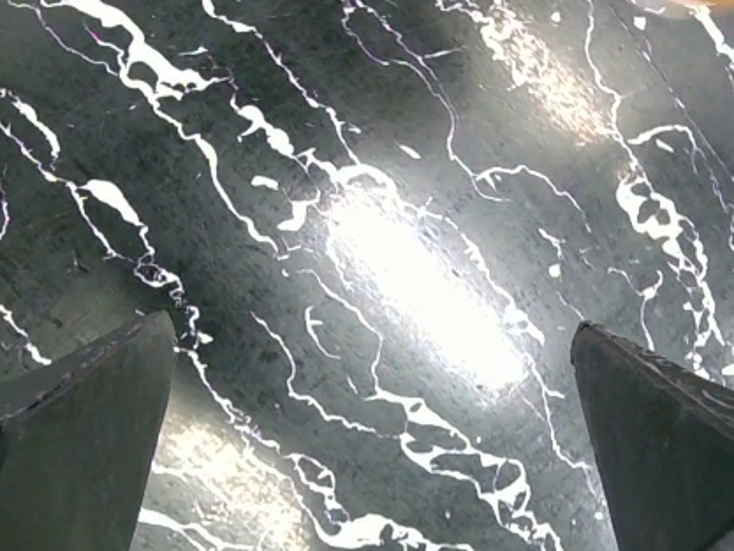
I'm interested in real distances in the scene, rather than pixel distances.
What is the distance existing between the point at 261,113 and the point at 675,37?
22.1 centimetres

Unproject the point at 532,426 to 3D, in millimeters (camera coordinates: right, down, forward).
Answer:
(84, 76, 348)

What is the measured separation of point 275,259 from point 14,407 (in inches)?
8.60

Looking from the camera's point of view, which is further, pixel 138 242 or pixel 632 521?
pixel 138 242

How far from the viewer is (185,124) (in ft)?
0.971

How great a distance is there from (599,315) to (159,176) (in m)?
0.226

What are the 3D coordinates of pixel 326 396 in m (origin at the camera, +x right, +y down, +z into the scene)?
(-0.019, 0.056, 0.320)

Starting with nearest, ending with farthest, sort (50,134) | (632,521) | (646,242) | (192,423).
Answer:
(632,521)
(50,134)
(192,423)
(646,242)

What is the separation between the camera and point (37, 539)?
9.3 centimetres

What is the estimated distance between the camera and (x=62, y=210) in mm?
287

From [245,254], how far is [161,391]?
0.169m

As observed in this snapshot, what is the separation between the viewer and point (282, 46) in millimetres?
303

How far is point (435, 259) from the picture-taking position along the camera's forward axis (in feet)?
1.078

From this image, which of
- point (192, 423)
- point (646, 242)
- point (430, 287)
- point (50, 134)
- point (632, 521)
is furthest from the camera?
point (646, 242)

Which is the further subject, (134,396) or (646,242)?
(646,242)

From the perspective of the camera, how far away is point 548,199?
0.341 m

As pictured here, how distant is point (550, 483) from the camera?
13.89 inches

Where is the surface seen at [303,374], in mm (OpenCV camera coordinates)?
(-29, 45, 317)

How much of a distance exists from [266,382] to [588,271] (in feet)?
0.559

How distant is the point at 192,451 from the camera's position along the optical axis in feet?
1.009

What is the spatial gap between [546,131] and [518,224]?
4.9 cm

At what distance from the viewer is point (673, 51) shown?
352 millimetres
